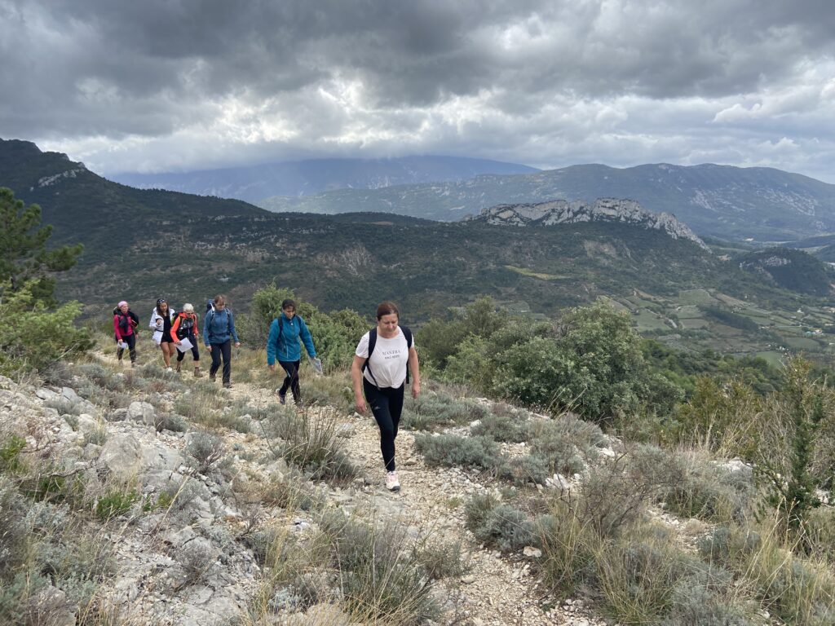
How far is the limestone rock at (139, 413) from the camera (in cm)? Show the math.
Endpoints: (126, 413), (155, 413)
Actual size ≈ 34.0 cm
Size in the image = 155 - 126 = 29 px
Focal length ≈ 420 px
Depth = focal length × actual size / size in the image = 420 × 34.0 / 29 = 492.4 cm
